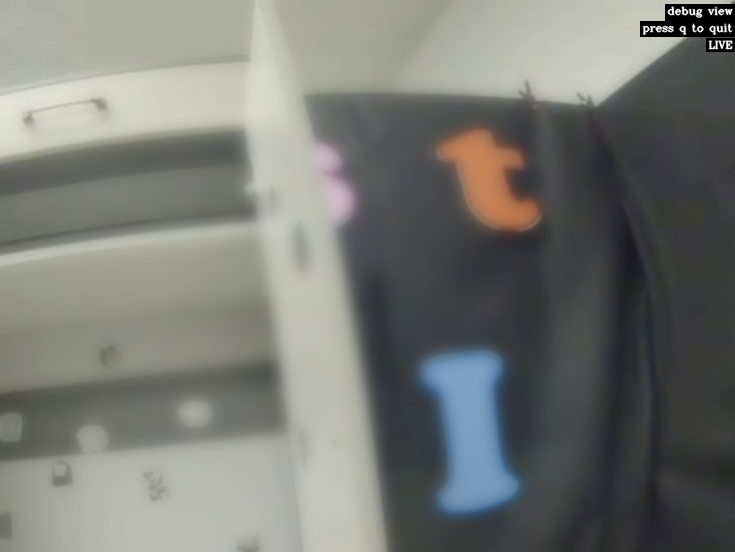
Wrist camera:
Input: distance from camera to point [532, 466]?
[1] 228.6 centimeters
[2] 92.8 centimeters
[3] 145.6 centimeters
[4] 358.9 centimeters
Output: 2
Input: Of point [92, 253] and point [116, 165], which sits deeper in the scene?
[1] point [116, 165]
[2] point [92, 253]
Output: 1
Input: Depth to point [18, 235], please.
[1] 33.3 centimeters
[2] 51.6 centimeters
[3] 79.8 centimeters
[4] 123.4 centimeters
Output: 3
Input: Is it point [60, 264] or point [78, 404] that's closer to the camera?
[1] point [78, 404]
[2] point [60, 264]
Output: 2
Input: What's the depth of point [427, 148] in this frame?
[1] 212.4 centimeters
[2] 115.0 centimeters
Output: 2
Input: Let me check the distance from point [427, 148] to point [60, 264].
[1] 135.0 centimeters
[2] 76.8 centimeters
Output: 2
